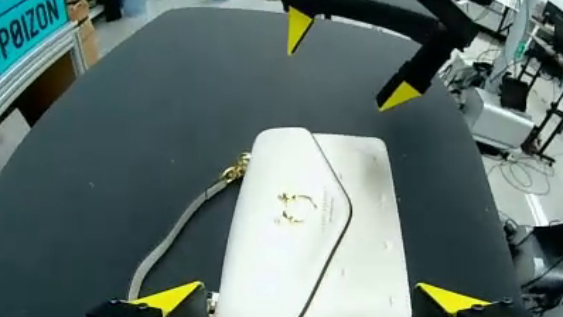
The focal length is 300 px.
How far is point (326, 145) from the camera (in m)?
0.284
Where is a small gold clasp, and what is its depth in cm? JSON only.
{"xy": [297, 205], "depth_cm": 23.1}
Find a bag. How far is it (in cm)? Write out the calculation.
Position in the image: (318, 245)
Opposite edges: (229, 231), (404, 254)
Size in pixels = √((404 − 229)² + (254 − 231)²) = 177 px
Actual size ≈ 13.3 cm
Depth = focal length × actual size ÷ size in pixels = 300 × 13.3 ÷ 177 = 22.5 cm
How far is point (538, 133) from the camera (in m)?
1.886
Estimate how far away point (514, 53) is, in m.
1.549
